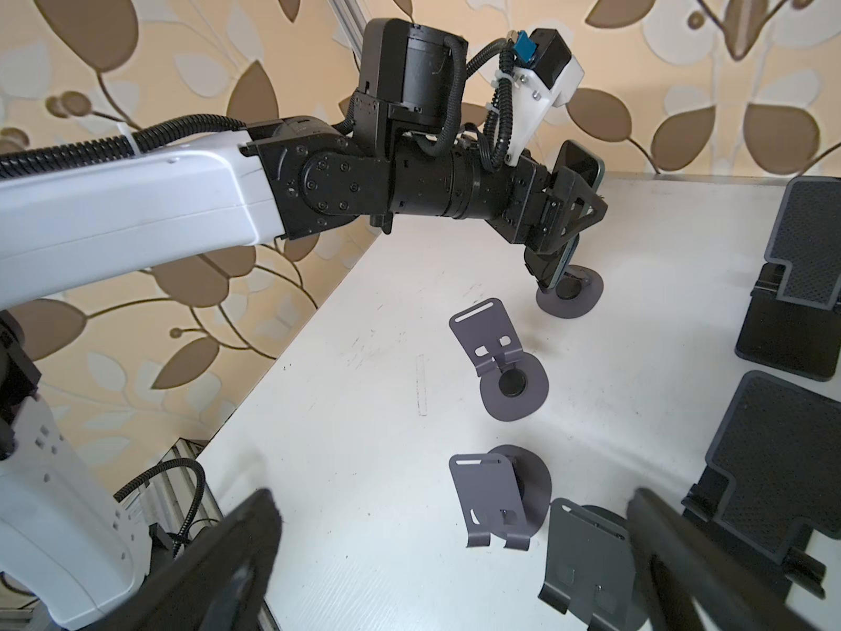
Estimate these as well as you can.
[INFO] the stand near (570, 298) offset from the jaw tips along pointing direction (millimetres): 356
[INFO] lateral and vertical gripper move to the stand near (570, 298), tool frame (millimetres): right by 158; down by 114
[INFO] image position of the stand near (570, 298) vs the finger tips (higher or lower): higher
